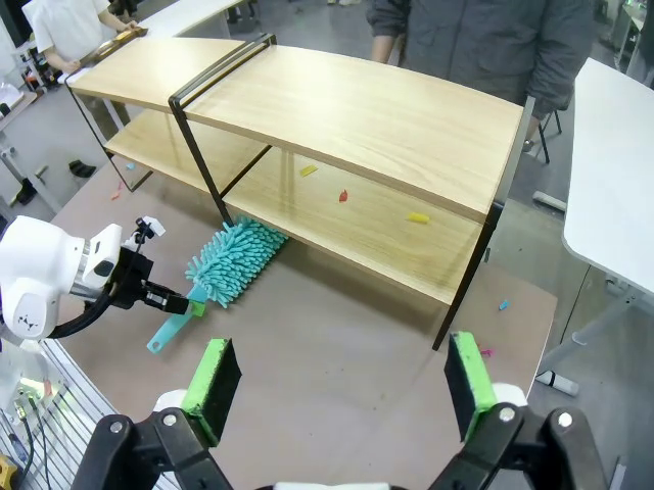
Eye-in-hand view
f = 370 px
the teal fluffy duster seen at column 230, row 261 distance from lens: 0.583 meters.
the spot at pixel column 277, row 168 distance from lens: 0.588 meters.
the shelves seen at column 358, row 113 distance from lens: 0.369 meters.
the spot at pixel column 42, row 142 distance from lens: 2.196 meters.
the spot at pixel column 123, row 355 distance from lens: 0.570 meters.
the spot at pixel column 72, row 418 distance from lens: 0.605 meters.
